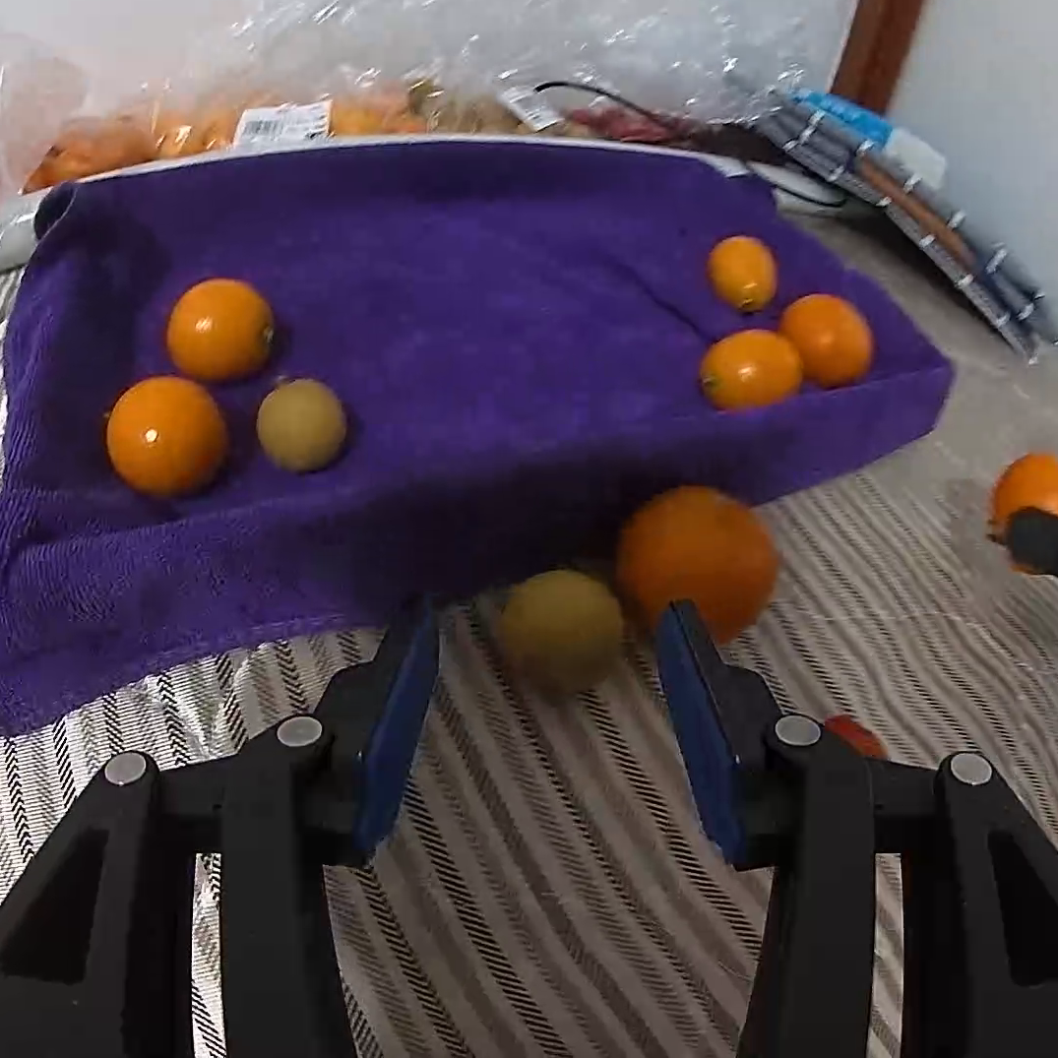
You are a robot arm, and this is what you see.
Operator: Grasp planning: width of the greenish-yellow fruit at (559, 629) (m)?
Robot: 0.028 m.
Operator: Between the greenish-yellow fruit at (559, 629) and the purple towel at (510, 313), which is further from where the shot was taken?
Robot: The purple towel.
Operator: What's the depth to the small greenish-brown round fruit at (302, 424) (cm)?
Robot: 14.7 cm.
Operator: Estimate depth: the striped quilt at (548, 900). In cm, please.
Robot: 10.1 cm.
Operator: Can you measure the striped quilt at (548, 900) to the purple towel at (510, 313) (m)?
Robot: 0.193 m.
